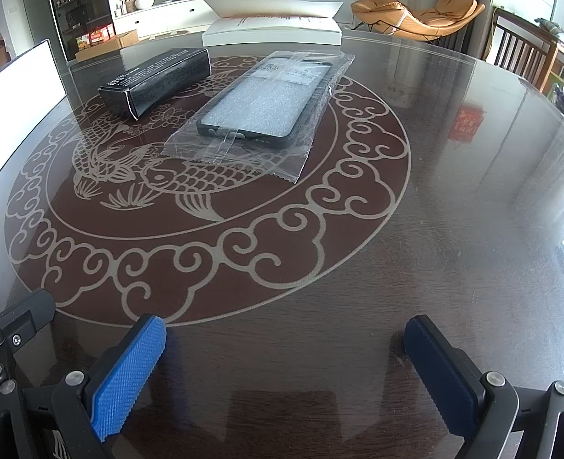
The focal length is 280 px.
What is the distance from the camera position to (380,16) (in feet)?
4.576

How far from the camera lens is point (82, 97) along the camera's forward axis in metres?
0.289

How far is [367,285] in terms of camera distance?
0.126 m

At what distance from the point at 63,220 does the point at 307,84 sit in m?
0.231

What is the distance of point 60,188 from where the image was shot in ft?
0.575

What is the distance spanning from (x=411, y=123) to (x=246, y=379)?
231 millimetres

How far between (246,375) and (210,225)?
0.080 meters

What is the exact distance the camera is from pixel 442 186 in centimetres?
16.9

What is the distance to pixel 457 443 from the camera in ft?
0.253

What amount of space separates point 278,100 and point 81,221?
0.175 m

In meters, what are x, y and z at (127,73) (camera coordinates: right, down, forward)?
(-0.158, -0.161, 0.229)

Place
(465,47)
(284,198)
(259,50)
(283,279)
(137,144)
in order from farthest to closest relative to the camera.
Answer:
(465,47) → (259,50) → (137,144) → (284,198) → (283,279)

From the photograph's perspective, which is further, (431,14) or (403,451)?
(431,14)

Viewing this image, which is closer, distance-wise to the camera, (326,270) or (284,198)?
(326,270)

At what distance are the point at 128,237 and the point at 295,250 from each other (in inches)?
3.74

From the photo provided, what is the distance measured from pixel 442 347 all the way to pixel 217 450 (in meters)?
0.091

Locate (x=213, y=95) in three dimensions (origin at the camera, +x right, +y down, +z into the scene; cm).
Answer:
(-6.6, -12.9, 24.8)

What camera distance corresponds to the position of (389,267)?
132 mm

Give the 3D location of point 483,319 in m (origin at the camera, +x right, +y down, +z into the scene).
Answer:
(0.102, 0.045, 0.112)

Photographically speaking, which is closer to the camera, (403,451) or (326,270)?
(403,451)

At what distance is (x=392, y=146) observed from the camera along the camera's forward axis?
7.65 inches

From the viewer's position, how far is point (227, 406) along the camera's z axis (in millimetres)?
94

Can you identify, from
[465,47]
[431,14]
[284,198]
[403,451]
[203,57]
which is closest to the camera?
[403,451]
